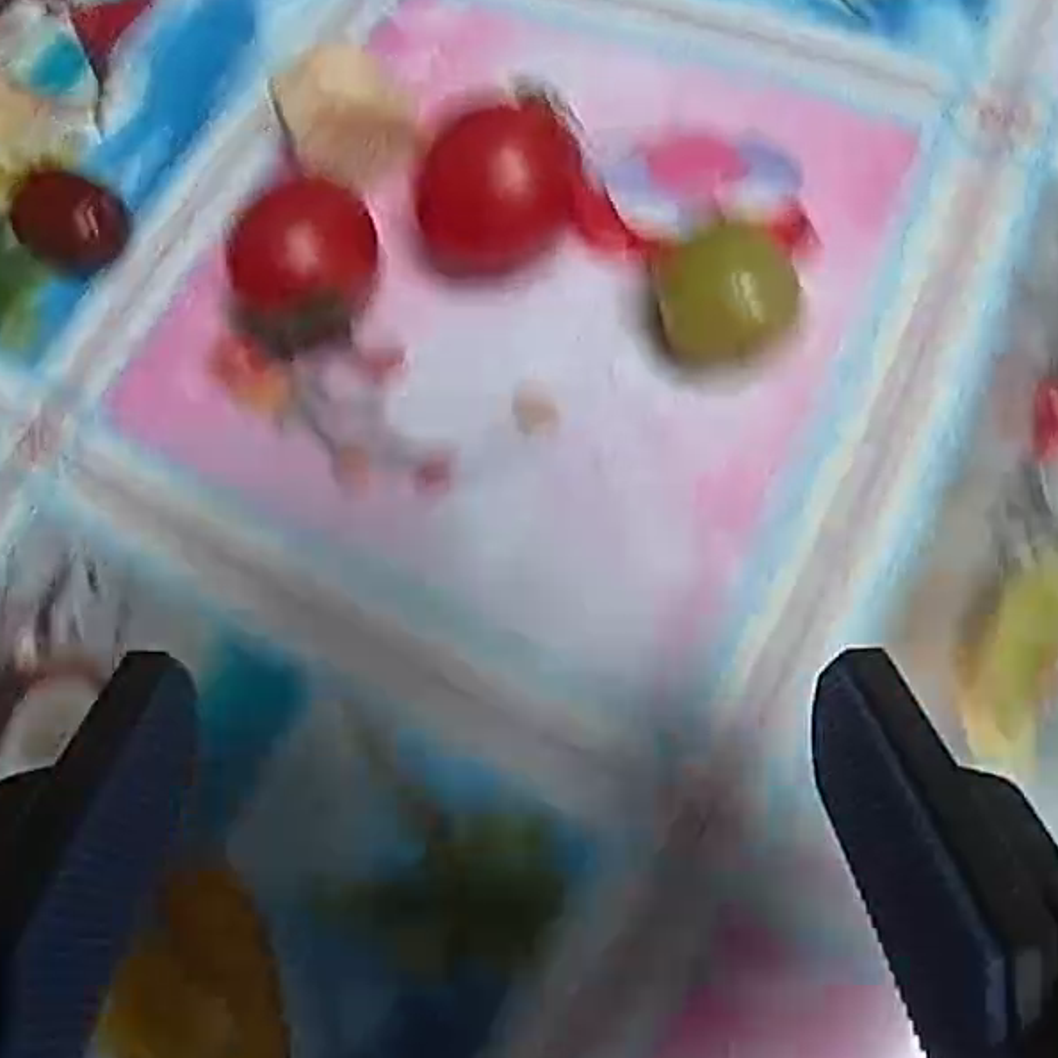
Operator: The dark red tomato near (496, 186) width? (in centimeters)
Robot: 2.9
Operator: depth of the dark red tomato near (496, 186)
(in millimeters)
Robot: 180
